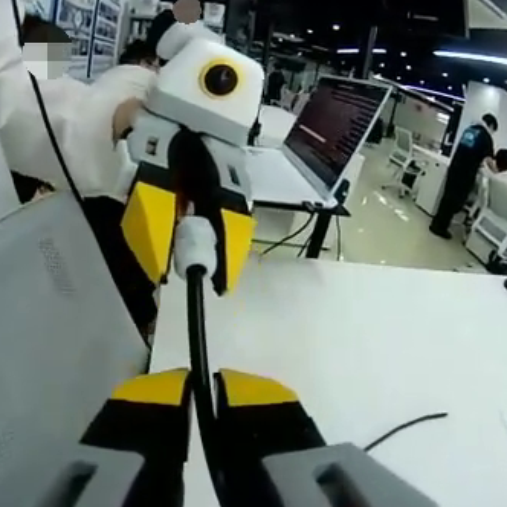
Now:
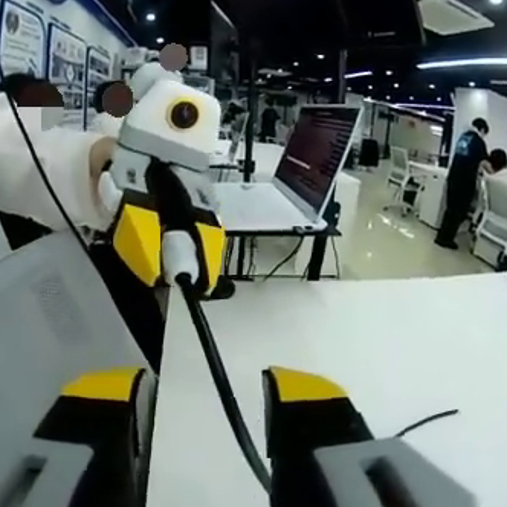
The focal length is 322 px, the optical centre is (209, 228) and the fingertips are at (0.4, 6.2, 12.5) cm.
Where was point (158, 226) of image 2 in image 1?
[173, 209]
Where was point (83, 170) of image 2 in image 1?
[105, 134]
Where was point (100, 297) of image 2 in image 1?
[96, 263]
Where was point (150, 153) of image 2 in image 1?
[179, 121]
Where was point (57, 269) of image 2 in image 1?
[54, 232]
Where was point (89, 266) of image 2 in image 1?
[89, 229]
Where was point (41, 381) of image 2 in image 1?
[37, 352]
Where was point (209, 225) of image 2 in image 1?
[237, 212]
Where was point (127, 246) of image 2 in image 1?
[133, 231]
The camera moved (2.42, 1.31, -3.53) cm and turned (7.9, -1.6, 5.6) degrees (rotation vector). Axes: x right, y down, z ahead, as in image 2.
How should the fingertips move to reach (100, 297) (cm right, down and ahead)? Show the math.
Same point in image 1: (96, 263)
Lens distortion: too large to triangulate
Depth by eye ≈ 35.6 cm
Right of the camera ≈ -12.8 cm
Down from the camera ≈ 8.1 cm
Offset = (right, down, depth) − fingertips = (-12.8, 8.1, 35.6) − (0.4, 6.2, 12.5) = (-13.2, 1.9, 23.1) cm
Between the fingers? no
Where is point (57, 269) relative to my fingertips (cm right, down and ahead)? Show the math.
Same point in image 1: (54, 232)
Lens distortion: too large to triangulate
Depth by eye ≈ 29.8 cm
Right of the camera ≈ -15.4 cm
Down from the camera ≈ 4.2 cm
Offset = (right, down, depth) − fingertips = (-15.4, 4.2, 29.8) − (0.4, 6.2, 12.5) = (-15.8, -2.0, 17.3) cm
Between the fingers? no
